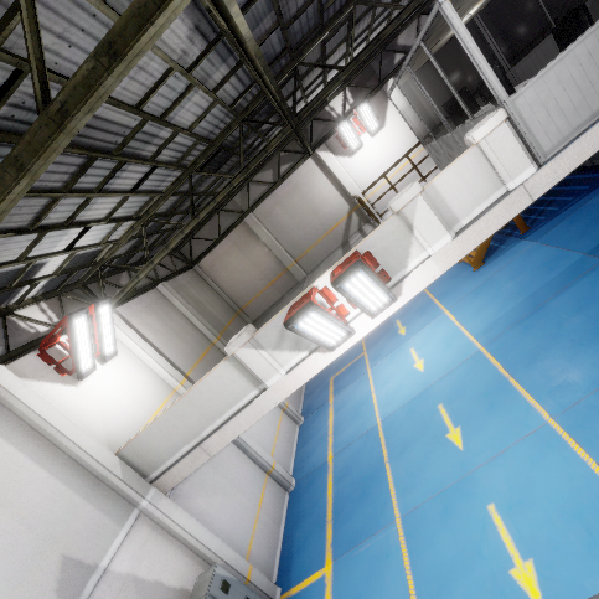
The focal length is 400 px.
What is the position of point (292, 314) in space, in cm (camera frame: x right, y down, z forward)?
(-9, 27, 647)

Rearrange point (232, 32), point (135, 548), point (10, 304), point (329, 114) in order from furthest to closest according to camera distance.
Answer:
point (329, 114), point (10, 304), point (135, 548), point (232, 32)

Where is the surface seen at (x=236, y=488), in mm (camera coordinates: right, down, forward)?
(-1760, 5395, 11049)

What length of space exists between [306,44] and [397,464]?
35.1 ft

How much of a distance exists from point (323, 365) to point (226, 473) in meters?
5.65

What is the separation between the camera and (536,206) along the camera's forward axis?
16.9 meters

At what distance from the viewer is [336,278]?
6.14m

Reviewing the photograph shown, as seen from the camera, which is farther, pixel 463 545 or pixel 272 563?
pixel 272 563

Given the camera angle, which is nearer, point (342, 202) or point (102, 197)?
point (102, 197)

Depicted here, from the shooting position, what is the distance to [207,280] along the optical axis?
19.7 m

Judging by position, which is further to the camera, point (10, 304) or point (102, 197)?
point (10, 304)

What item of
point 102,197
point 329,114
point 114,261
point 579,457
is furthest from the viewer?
point 329,114

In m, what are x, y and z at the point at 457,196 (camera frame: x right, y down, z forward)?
(2.77, -1.76, 6.86)

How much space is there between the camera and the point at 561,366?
329 inches

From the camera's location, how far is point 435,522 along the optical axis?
24.5 ft

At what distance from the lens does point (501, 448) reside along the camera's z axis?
7.74 m

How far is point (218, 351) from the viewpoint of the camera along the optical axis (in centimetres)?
1587

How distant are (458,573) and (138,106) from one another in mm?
9413

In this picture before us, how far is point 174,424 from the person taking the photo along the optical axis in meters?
8.48

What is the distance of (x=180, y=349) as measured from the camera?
1392cm

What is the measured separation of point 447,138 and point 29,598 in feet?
39.5

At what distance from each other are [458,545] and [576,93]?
26.1 ft

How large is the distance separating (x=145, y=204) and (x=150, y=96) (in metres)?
4.63
